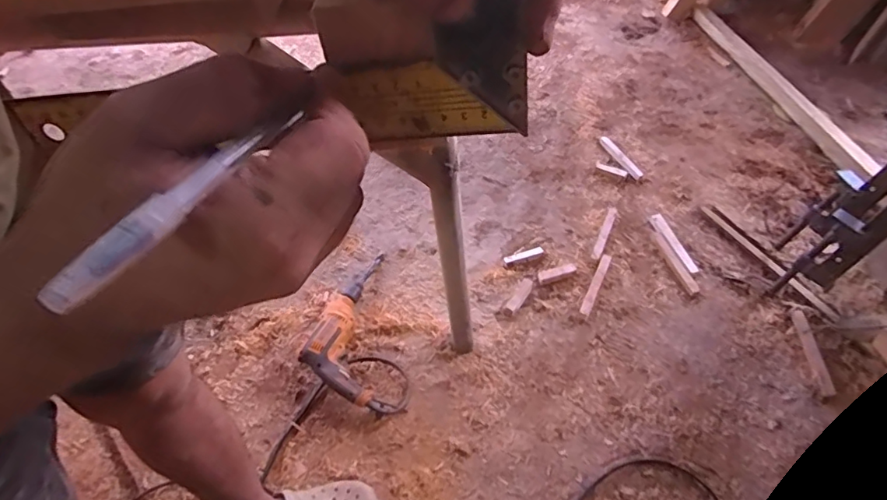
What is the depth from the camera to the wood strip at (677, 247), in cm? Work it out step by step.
Opposite edges: (653, 214), (694, 274)
True size parallel to the image plane ≈ 18.4 cm
Size in the image = √((694 − 653)² + (274 − 214)²) = 73 px
Focal length ≈ 520 px
Depth = focal length × true size / size in the image = 520 × 18.4 / 73 = 131.1 cm
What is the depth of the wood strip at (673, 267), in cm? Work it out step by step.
Opposite edges: (651, 233), (697, 295)
True size parallel to the image plane ≈ 19.1 cm
Size in the image = √((697 − 651)² + (295 − 233)²) = 77 px
Depth = focal length × true size / size in the image = 520 × 19.1 / 77 = 129.0 cm
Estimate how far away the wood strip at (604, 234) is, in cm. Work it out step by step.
Opposite edges: (614, 207), (594, 260)
True size parallel to the image plane ≈ 14.6 cm
Size in the image = √((614 − 594)² + (260 − 207)²) = 57 px
Depth = focal length × true size / size in the image = 520 × 14.6 / 57 = 133.2 cm
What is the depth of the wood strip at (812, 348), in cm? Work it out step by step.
Opposite edges: (796, 308), (829, 397)
True size parallel to the image plane ≈ 20.1 cm
Size in the image = √((829 − 796)² + (397 − 308)²) = 95 px
Depth = focal length × true size / size in the image = 520 × 20.1 / 95 = 110.0 cm
